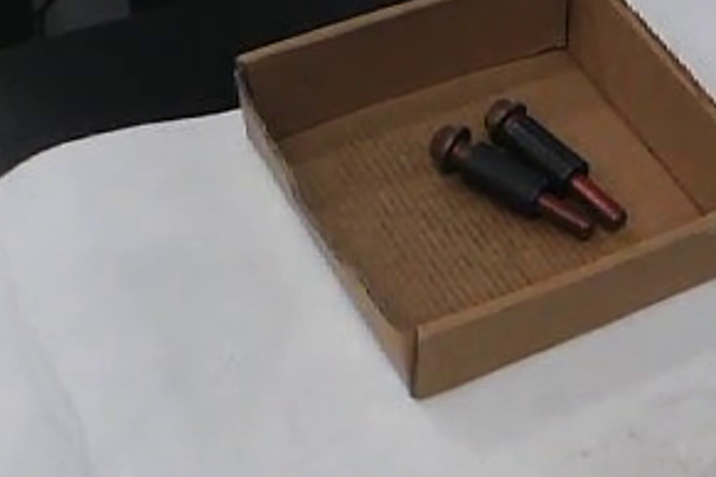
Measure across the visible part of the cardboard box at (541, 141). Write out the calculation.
True size ~ 16.2 cm
Edge pixels: (318, 234), (691, 79)
Apparent size = sqrt((691 - 318)**2 + (234 - 79)**2) = 404 px
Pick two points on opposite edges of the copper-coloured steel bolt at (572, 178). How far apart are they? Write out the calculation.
True size ~ 7.3 cm
Edge pixels: (490, 106), (624, 223)
Apparent size = sqrt((624 - 490)**2 + (223 - 106)**2) = 178 px
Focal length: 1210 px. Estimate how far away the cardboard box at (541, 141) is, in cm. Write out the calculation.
Depth = focal length * true size / apparent size = 1210 * 16.2 / 404 = 48.5 cm
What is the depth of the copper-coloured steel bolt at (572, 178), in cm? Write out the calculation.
Depth = focal length * true size / apparent size = 1210 * 7.3 / 178 = 49.6 cm
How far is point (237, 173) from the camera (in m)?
0.49
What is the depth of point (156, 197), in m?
0.48
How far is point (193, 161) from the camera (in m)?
0.49
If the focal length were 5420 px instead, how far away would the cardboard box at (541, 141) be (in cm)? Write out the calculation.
Depth = focal length * true size / apparent size = 5420 * 16.2 / 404 = 217.3 cm
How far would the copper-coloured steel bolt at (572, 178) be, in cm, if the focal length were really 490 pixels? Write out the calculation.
Depth = focal length * true size / apparent size = 490 * 7.3 / 178 = 20.1 cm
